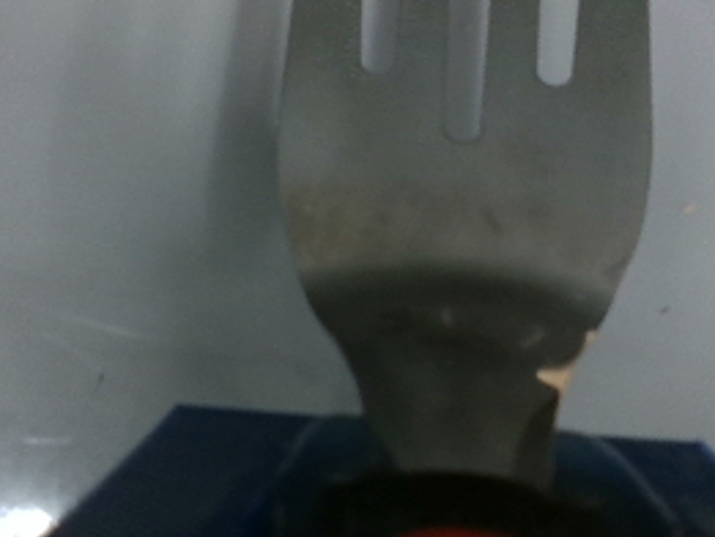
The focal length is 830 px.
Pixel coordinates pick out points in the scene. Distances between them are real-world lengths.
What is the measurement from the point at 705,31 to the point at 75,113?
106 mm

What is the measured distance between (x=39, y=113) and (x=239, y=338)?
4.7cm

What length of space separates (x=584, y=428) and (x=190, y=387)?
57 mm

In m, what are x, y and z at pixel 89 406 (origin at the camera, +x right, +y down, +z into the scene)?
(-0.037, 0.019, 0.117)

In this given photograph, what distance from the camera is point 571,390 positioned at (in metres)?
0.12

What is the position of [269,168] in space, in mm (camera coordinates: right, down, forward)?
(-13, -15, 128)

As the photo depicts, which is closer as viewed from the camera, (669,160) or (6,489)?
(6,489)

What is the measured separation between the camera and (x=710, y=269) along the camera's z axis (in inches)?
5.14

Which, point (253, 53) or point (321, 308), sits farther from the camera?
point (253, 53)

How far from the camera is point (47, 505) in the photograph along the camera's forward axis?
113mm

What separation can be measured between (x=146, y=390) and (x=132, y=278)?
0.02 m

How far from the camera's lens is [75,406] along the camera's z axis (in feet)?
0.38

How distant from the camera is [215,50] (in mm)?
136

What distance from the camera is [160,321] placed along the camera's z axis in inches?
4.77

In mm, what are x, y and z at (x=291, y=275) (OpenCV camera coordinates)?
(-10, 1, 124)

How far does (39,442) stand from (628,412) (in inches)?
3.27

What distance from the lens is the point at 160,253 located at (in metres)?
0.12

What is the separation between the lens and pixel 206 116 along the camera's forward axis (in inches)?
5.19

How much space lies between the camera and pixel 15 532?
0.11m

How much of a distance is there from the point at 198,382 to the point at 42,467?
2.3 cm
